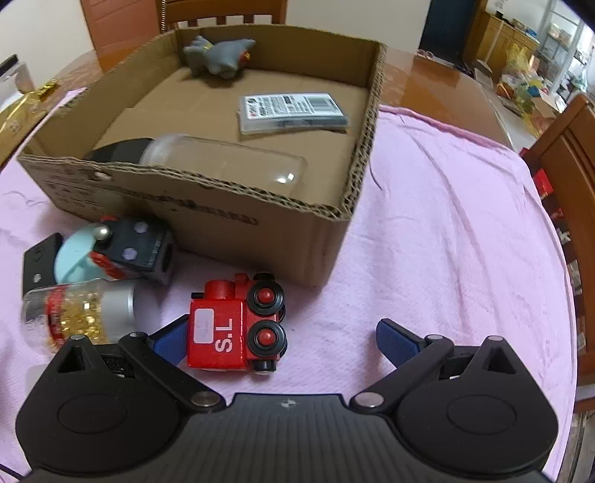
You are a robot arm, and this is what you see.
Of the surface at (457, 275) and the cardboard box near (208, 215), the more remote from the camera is the surface at (457, 275).
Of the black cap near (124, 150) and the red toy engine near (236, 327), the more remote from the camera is the black cap.
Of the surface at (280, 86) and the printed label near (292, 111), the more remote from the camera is the surface at (280, 86).
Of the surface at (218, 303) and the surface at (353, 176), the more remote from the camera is the surface at (218, 303).
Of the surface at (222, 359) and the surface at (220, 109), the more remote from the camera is the surface at (220, 109).
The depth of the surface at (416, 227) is 18.9 cm.
